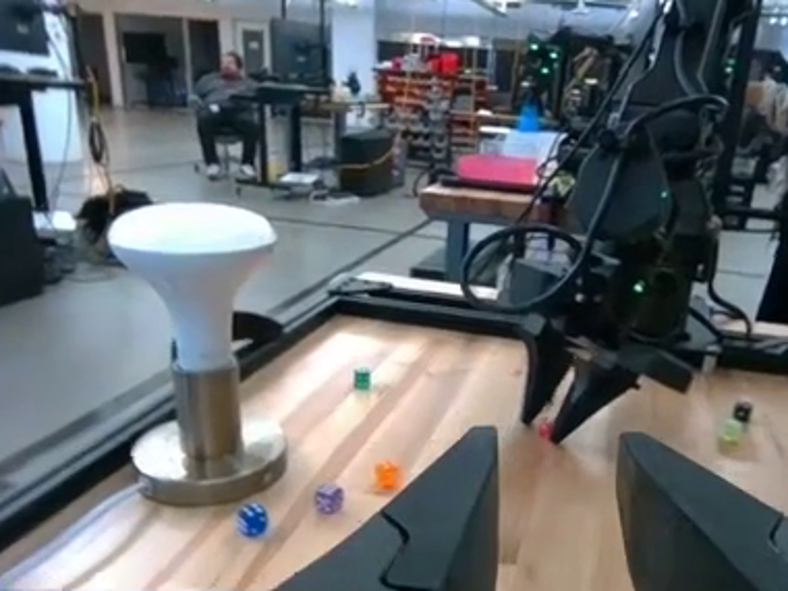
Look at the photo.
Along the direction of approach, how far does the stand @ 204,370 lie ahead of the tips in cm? 29.6 centimetres
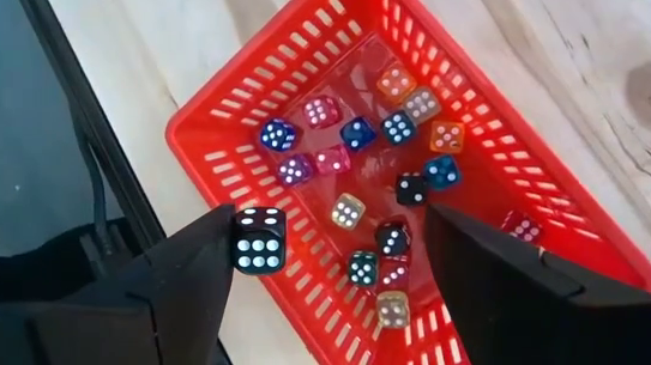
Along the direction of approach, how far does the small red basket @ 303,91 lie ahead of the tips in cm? 10.7 centimetres
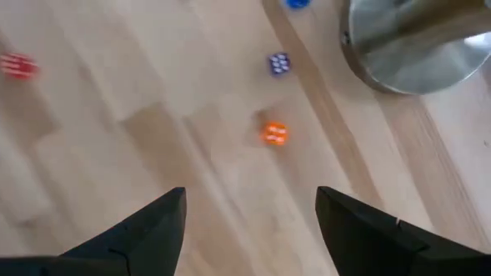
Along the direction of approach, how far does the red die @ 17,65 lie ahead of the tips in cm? 11.0 centimetres
